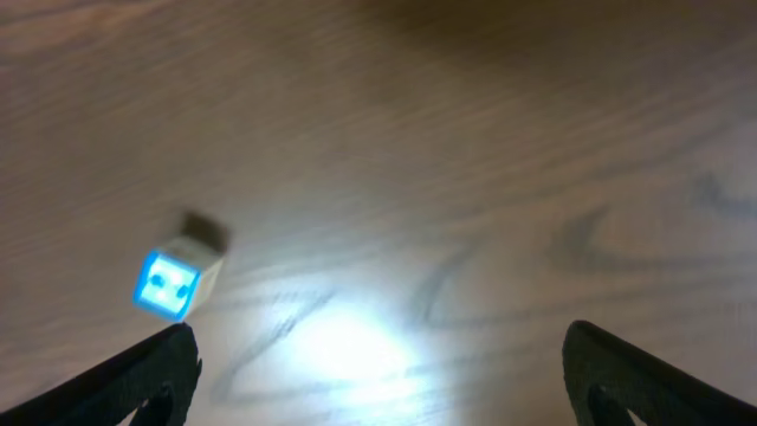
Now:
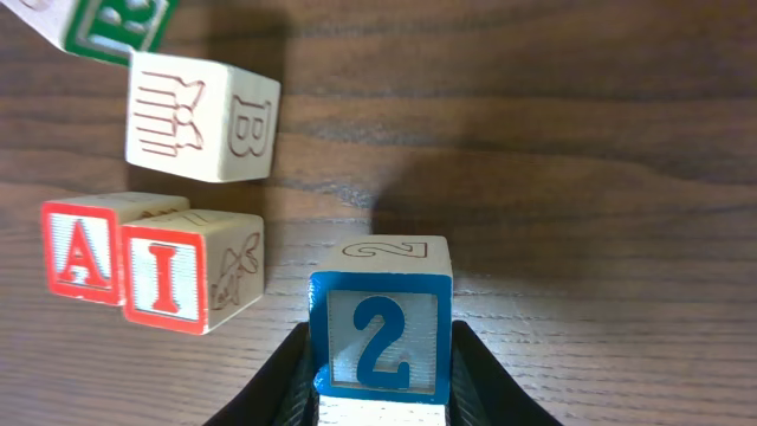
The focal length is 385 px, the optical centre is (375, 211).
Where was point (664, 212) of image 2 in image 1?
[129, 24]
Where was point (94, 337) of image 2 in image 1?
out of view
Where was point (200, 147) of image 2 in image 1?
out of view
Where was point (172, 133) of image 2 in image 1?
out of view
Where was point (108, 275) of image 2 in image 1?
out of view
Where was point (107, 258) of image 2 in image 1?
out of view
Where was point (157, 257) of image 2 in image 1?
out of view
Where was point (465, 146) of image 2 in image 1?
[31, 17]
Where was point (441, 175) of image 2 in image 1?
[27, 37]
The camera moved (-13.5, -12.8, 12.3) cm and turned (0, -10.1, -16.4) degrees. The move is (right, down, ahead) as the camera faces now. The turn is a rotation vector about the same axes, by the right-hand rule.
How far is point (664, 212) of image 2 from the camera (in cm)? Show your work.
Same point in image 1: (129, 24)
Lens distortion: small
Without the rotation = (129, 24) rotated by (0, 10.1, 16.4) degrees = (271, -10)
Parallax in x = 271 − 664 = -393 px
Pixels from centre = 271 − 375 = -104 px
Depth = (focal length × move right − pixels from centre × move ahead) ÷ parallax = (385 × (-13.5) − (-104) × 12.3) ÷ (-393) = (-5197.5 − (-1279.2)) ÷ (-393) = -3918.3 ÷ (-393) = 10.0 cm
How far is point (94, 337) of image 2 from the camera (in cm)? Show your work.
Same point in image 1: out of view, so can't triangulate
Estimated depth ≈ 15.9 cm
